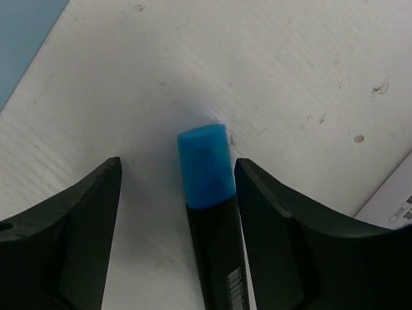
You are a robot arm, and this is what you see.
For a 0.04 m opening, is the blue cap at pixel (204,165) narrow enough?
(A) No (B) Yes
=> B
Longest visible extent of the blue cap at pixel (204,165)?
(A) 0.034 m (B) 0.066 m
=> A
